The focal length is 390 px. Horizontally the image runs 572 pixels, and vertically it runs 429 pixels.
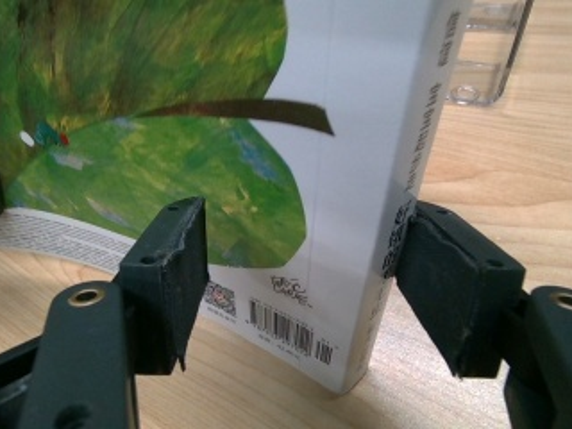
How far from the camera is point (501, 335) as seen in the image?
7.4 cm

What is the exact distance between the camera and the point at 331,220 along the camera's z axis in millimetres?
84

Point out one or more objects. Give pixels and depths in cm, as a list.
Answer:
- book (163, 134): 9.7 cm

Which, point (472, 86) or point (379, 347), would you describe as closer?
point (379, 347)

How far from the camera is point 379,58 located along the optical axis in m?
0.064

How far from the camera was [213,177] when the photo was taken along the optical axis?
0.315 feet

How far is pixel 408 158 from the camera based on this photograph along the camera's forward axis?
7.4cm

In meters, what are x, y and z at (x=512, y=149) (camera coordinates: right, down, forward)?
(0.114, -0.033, 0.201)

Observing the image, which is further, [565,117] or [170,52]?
[565,117]

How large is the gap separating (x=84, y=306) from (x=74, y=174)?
8.6cm

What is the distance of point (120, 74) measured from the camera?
0.303 ft

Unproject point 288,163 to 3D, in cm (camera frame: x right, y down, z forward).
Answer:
(0.0, -1.1, 8.3)

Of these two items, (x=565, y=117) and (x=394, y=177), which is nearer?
(x=394, y=177)

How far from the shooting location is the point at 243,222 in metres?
0.098

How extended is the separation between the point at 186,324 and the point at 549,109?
0.229m

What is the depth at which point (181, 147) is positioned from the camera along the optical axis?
3.78 inches

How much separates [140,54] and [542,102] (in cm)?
22.4

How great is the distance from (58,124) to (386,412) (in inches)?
5.49
